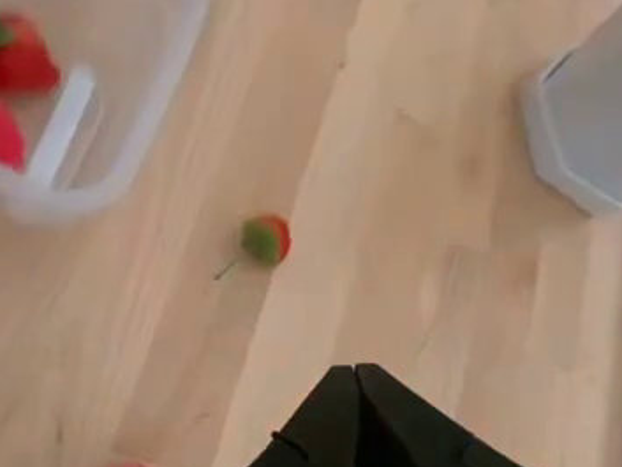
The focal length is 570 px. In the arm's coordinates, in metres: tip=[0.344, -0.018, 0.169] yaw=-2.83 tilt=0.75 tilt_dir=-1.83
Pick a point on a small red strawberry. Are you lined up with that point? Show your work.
Small red strawberry: pixel (265, 233)
Spot straight below the gripper: (147, 414)
Error right in the image: about 0.051 m
Error up in the image: about 0.093 m
Image right, in the arm's axes = (cos(yaw), sin(yaw)) = (cos(-2.83), sin(-2.83)) = (-0.952, -0.307)
Image up, in the arm's axes = (-sin(yaw), cos(yaw)) = (0.307, -0.952)
Move = error right * image right + error up * image up = 0.051 * (-0.952, -0.307) + 0.093 * (0.307, -0.952) = (-0.020, -0.104) m
New position = tip + move = (0.344, -0.018) + (-0.020, -0.104) = (0.324, -0.122) m
Distance to move = sqrt((-0.020)^2 + (-0.104)^2) = 0.106 m
Lined up (within 0.02 m)? 0.106 >= 0.02, so no
